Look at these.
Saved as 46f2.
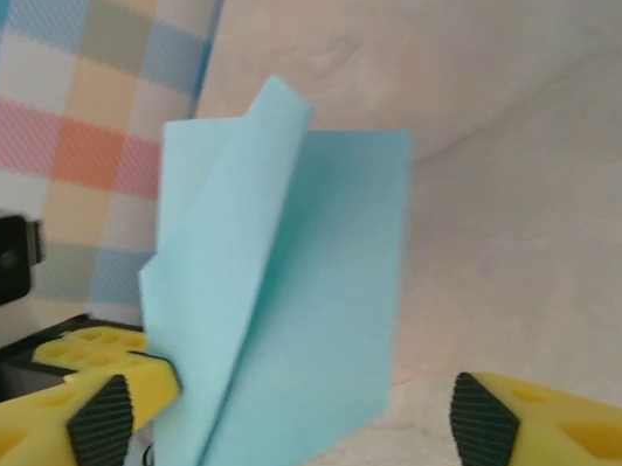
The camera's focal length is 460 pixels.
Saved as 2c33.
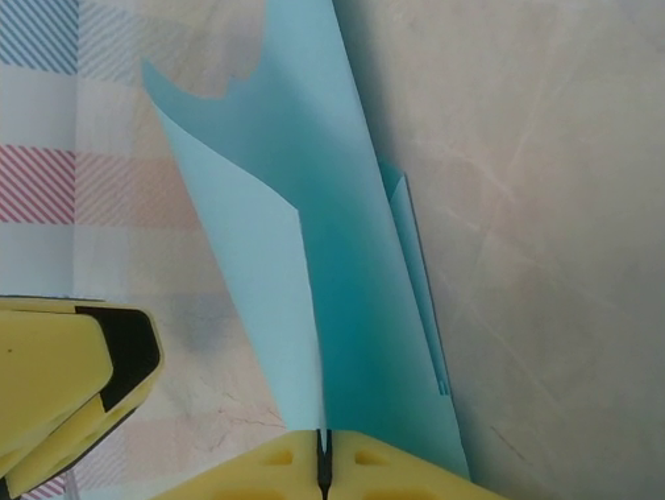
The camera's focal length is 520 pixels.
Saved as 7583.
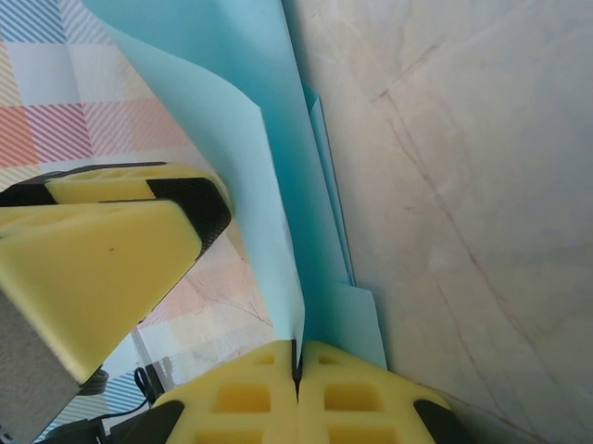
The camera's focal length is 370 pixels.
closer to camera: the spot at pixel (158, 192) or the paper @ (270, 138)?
The paper @ (270, 138)

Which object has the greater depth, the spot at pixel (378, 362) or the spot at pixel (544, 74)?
The spot at pixel (378, 362)

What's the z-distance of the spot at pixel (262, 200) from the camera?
9.4 centimetres

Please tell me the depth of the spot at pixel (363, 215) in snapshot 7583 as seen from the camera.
7.1 centimetres

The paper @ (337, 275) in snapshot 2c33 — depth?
10.3 centimetres

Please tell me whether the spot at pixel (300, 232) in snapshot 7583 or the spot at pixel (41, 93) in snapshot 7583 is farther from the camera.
The spot at pixel (41, 93) in snapshot 7583

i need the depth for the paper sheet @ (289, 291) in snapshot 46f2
16.5 centimetres

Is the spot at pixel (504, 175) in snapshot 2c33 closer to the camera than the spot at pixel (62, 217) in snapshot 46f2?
Yep

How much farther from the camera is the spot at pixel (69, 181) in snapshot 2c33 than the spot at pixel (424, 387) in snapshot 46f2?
30.8 centimetres

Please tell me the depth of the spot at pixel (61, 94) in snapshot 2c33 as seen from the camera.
59.1 centimetres

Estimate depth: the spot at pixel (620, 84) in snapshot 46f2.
23.7 centimetres

